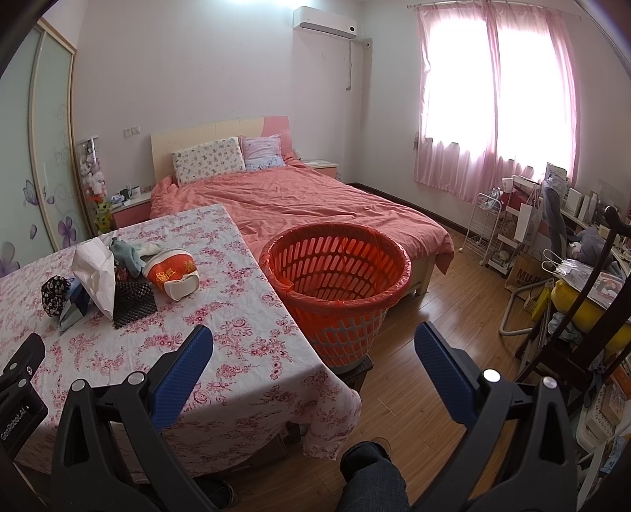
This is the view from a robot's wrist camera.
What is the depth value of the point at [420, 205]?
It's roughly 2.577 m from the lens.
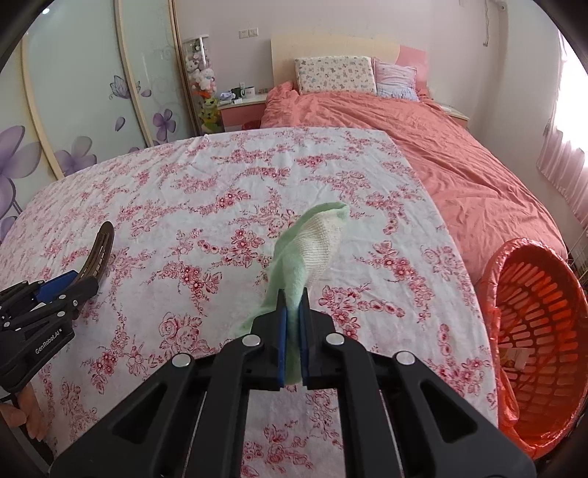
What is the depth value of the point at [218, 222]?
It's roughly 0.204 m from the lens.
